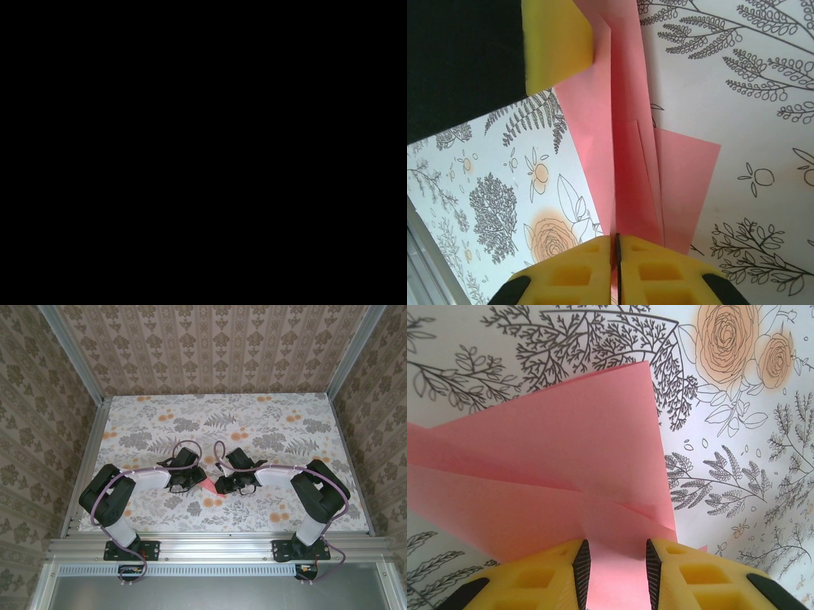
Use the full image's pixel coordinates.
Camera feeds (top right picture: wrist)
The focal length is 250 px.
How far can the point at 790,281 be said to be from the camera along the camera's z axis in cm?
7.8

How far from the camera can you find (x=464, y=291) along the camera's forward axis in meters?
0.204

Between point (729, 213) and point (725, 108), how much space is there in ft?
0.120

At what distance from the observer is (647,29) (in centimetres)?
9.7

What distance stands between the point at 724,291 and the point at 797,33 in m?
0.074

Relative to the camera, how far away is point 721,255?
8.9 cm

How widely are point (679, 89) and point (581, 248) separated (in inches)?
2.57

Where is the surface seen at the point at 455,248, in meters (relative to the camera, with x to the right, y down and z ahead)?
(-0.131, 0.080, 0.205)

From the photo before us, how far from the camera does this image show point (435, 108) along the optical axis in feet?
0.183

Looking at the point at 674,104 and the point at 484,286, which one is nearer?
the point at 674,104

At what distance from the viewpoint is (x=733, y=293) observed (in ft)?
0.179

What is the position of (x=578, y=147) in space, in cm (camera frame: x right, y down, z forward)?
(-1.7, -0.2, 12.0)

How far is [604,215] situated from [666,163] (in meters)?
0.040

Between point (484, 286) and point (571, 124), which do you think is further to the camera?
point (484, 286)

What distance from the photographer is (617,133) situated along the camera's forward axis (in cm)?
10.4

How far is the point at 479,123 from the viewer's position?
169 mm
